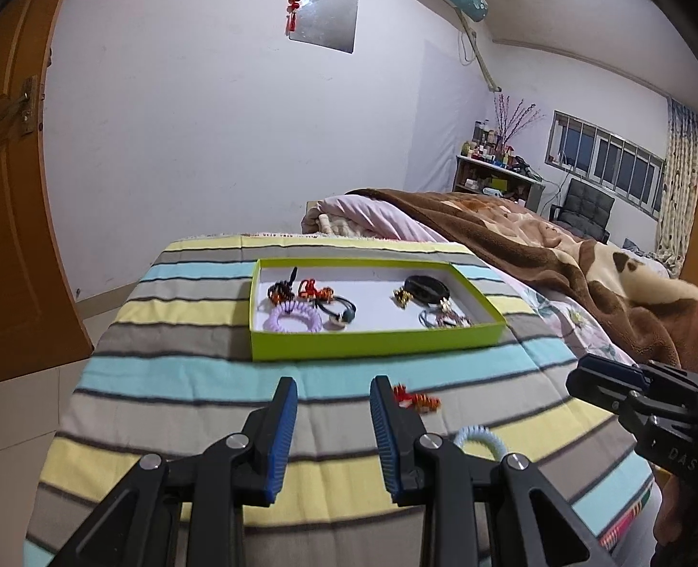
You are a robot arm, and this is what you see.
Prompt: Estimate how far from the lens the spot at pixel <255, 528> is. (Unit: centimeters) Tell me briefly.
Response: The camera sees the spot at pixel <255, 528> at a depth of 12.4cm.

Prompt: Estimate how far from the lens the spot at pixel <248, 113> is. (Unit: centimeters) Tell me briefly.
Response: The camera sees the spot at pixel <248, 113> at a depth of 111.1cm.

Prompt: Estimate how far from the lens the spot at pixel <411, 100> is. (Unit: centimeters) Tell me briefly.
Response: The camera sees the spot at pixel <411, 100> at a depth of 166.7cm.

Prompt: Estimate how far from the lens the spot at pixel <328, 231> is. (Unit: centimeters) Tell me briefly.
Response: The camera sees the spot at pixel <328, 231> at a depth of 80.3cm.

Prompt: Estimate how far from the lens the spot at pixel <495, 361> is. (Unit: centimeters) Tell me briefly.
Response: The camera sees the spot at pixel <495, 361> at a depth of 29.5cm.

